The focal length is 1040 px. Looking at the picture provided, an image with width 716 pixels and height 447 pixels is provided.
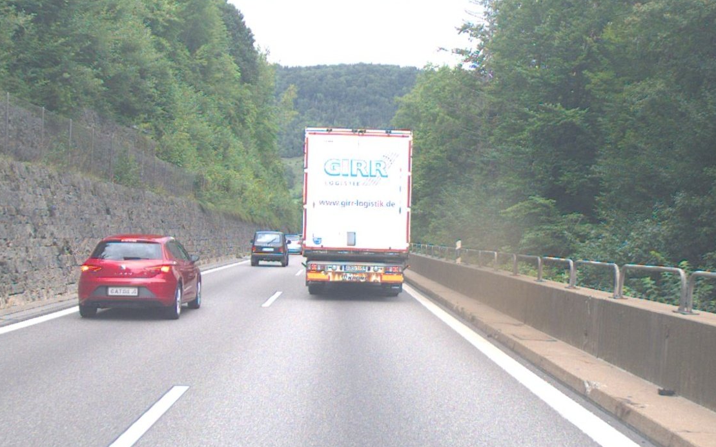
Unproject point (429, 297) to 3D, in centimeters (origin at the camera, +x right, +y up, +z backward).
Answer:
(184, -183, -2689)

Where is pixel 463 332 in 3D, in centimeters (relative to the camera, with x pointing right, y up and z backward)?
(175, -171, -1714)

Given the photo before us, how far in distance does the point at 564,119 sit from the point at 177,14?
4011 cm

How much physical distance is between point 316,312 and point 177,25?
194ft

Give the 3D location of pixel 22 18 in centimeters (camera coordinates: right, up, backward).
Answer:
(-756, 442, -2366)

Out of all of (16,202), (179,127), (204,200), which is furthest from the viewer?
(179,127)

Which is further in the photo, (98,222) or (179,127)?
(179,127)

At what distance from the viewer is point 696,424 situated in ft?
25.9

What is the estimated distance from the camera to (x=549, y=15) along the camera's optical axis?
46214 mm

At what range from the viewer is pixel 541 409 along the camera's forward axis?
370 inches

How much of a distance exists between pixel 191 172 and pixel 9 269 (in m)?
32.3

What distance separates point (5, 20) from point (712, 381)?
76.8 feet

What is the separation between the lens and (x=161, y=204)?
39023 mm

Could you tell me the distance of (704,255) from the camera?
26401 mm

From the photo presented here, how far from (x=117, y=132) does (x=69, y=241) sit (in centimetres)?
1554

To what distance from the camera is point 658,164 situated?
30073mm

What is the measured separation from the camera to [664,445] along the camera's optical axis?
25.8ft

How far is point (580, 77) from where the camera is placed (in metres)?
46.5

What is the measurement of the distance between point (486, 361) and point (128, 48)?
1127 inches

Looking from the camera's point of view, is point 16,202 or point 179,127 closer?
point 16,202

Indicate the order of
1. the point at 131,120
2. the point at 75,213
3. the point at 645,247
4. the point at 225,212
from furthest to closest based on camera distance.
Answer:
the point at 225,212 > the point at 131,120 > the point at 645,247 > the point at 75,213

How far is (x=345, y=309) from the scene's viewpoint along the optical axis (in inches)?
857
